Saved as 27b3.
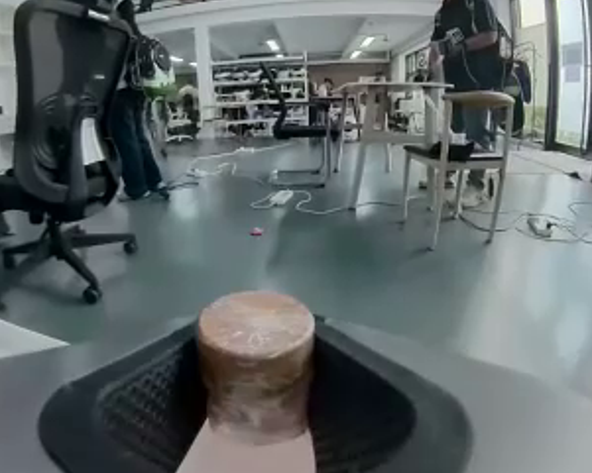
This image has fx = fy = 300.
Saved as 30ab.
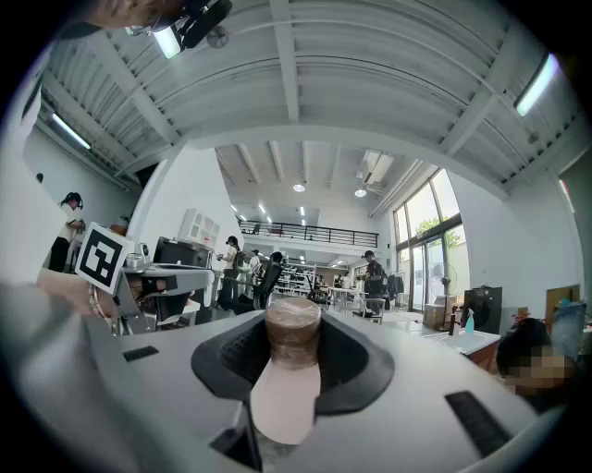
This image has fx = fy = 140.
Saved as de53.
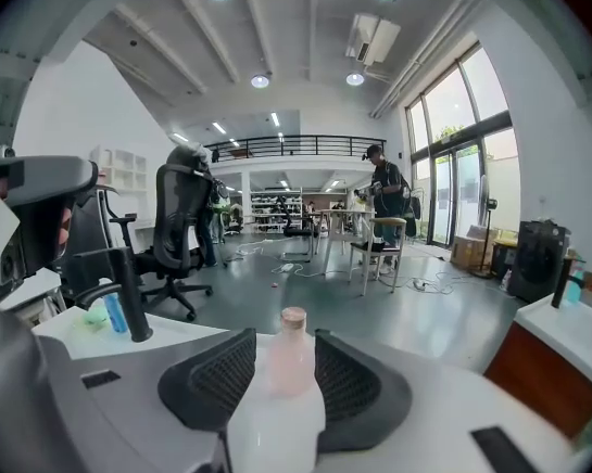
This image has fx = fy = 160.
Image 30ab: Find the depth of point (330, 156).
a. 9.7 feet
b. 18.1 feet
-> b
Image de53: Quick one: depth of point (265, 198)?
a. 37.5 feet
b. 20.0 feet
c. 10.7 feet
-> b
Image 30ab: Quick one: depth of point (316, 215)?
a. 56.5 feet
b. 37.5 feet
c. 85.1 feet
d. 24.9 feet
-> d
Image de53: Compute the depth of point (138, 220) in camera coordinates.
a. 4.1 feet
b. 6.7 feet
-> b
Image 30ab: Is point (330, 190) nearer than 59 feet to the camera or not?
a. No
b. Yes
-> b
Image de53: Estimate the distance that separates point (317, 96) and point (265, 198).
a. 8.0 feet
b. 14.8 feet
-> b
